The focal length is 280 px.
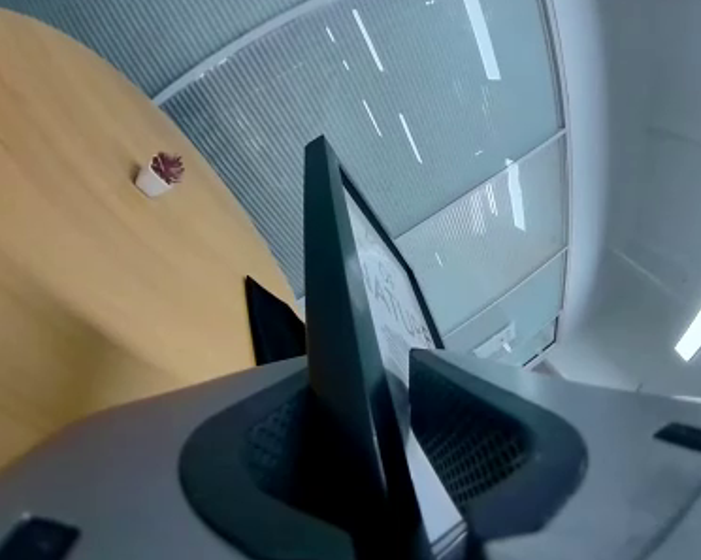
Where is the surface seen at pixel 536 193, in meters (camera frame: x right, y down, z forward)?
(1.223, -0.532, 1.580)

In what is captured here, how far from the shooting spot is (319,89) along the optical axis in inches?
36.90

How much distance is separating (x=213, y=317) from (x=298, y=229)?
86.9 centimetres

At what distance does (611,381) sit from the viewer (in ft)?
9.423

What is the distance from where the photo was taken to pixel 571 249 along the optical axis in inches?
83.29

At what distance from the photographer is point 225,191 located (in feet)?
2.658

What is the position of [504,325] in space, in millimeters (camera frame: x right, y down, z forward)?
(1411, 468, 2474)

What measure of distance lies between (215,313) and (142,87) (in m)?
0.930

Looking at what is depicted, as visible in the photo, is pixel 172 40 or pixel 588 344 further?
pixel 588 344

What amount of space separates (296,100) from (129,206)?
2.664 feet

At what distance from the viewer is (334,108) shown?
0.998 m

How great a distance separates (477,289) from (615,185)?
1634 mm

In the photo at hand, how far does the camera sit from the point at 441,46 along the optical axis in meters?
0.906

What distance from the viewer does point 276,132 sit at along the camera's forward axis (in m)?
1.007

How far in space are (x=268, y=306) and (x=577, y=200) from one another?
7.557 feet

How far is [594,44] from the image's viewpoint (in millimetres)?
973

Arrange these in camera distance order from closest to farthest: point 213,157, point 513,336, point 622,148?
point 213,157 → point 622,148 → point 513,336

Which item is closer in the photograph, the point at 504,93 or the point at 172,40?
the point at 172,40

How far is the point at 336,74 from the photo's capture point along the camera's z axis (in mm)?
912

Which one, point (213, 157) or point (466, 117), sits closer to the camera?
point (213, 157)

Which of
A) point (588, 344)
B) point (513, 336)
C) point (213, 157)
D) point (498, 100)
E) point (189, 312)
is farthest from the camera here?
point (588, 344)

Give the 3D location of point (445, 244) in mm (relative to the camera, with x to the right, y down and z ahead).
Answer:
(558, -200, 1606)

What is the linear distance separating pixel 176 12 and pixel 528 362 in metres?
4.551
